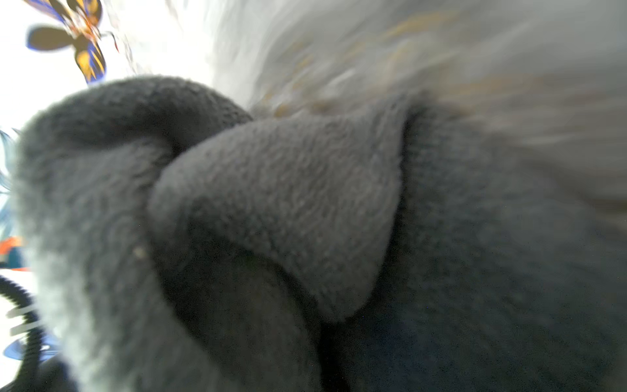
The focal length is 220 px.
estimated 3D distance, the spot at pixel (531, 305) to the spot at pixel (518, 290): 0.4 centimetres
point-to-point distance the spot at pixel (342, 368)–the spot at pixel (170, 362): 4.9 centimetres
estimated depth of the spot at pixel (342, 368): 7.0 centimetres
